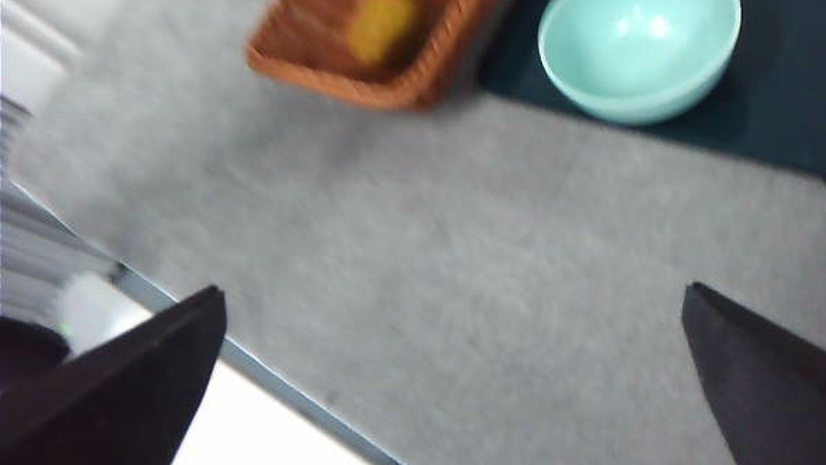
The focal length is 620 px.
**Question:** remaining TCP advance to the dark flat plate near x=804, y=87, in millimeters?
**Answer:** Roughly 267 mm.

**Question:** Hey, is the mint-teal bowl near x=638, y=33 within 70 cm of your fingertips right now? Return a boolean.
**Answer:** true

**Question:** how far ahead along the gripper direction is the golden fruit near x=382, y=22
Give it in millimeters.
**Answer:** Roughly 381 mm.

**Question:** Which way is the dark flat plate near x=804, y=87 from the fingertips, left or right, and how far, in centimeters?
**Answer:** 21.4 cm to the right, approximately.

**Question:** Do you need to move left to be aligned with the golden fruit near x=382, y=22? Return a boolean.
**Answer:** true

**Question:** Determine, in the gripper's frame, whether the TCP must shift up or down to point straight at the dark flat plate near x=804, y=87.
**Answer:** Move the gripper down.

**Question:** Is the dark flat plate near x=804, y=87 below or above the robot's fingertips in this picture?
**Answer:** The dark flat plate near x=804, y=87 appears above the robot's fingertips in the picture.

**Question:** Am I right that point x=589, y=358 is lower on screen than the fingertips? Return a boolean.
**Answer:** True.

